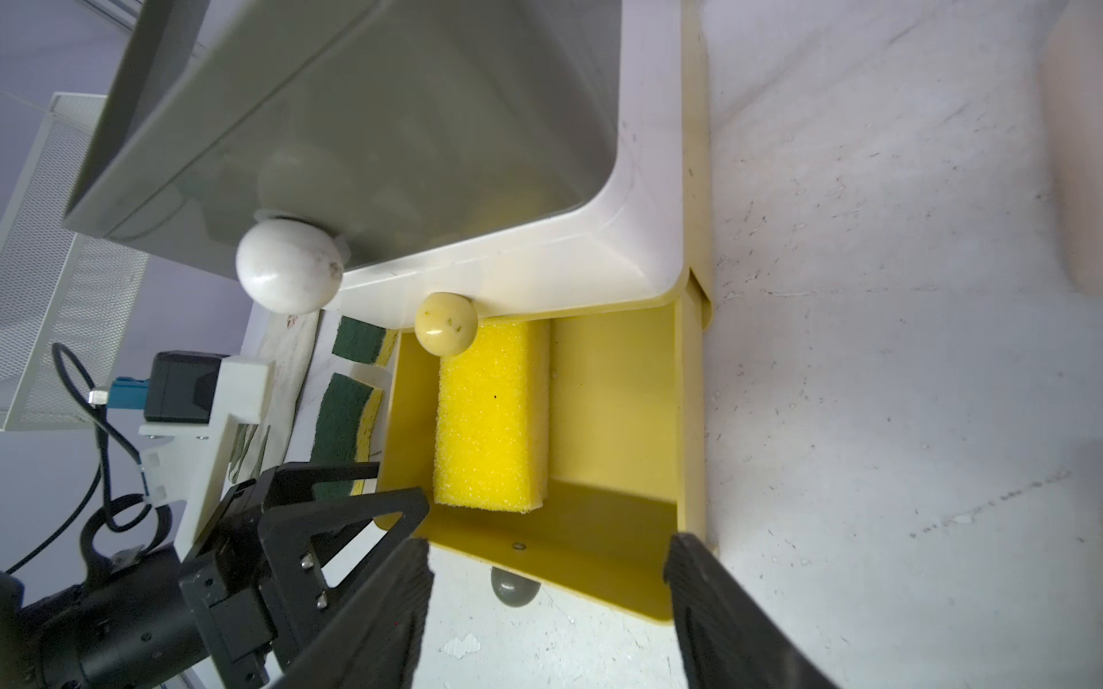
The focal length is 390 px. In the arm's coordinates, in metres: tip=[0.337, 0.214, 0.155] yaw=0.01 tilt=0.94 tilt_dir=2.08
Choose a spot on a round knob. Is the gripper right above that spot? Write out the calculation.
Round knob: pixel (289, 256)
Spot straight below the gripper: (689, 514)
Error right in the image: about -0.061 m
Error up in the image: about 0.074 m
Image right, in the arm's axes = (cos(yaw), sin(yaw)) = (cos(0.01), sin(0.01)) = (1.000, 0.010)
Image up, in the arm's axes = (-sin(yaw), cos(yaw)) = (-0.010, 1.000)
Move = error right * image right + error up * image up = -0.061 * (1.000, 0.010) + 0.074 * (-0.010, 1.000) = (-0.062, 0.073) m
Target = tip + move = (0.337, 0.214) + (-0.062, 0.073) = (0.275, 0.287) m
Length of the move = sqrt((-0.062)^2 + 0.073^2) = 0.096 m
Lined up (within 0.02 m)? 0.096 >= 0.02, so no
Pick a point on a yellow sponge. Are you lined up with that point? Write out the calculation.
Yellow sponge: pixel (492, 403)
Spot straight below the gripper: (689, 514)
Error right in the image: about -0.096 m
Error up in the image: about 0.056 m
Image right, in the arm's axes = (cos(yaw), sin(yaw)) = (cos(0.01), sin(0.01)) = (1.000, 0.010)
Image up, in the arm's axes = (-sin(yaw), cos(yaw)) = (-0.010, 1.000)
Move = error right * image right + error up * image up = -0.096 * (1.000, 0.010) + 0.056 * (-0.010, 1.000) = (-0.097, 0.055) m
Target = tip + move = (0.337, 0.214) + (-0.097, 0.055) = (0.240, 0.269) m
Length of the move = sqrt((-0.097)^2 + 0.055^2) = 0.112 m
Lined up (within 0.02 m)? 0.112 >= 0.02, so no
